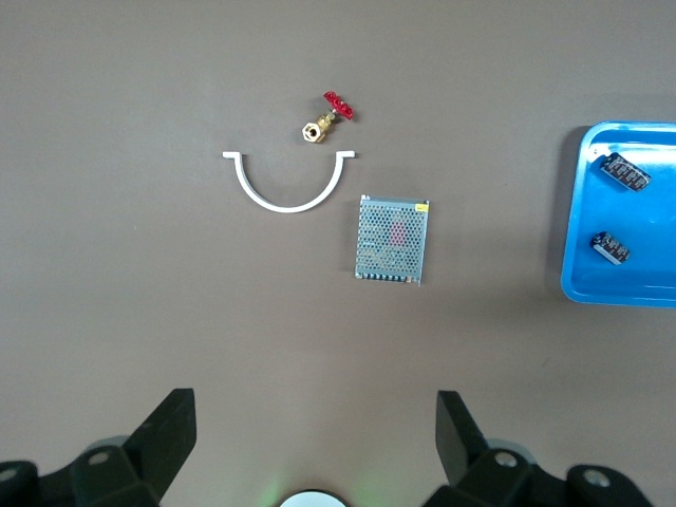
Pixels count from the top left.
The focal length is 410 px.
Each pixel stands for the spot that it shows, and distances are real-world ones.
The point at (x=85, y=113) lies at a distance from the point at (x=417, y=139) of about 519 millimeters.
Comparing how far the point at (x=361, y=40) and the point at (x=249, y=406) are from the camera, the nearer is the point at (x=361, y=40).
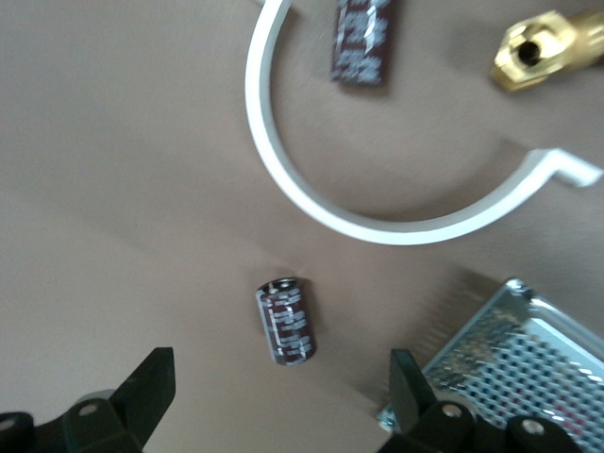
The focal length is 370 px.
The point at (x=273, y=181) lies at a distance from the point at (x=99, y=382) of about 219 millimeters.
Comparing how far the point at (x=273, y=181) and the point at (x=57, y=302) are from the camera, the nearer is the point at (x=273, y=181).
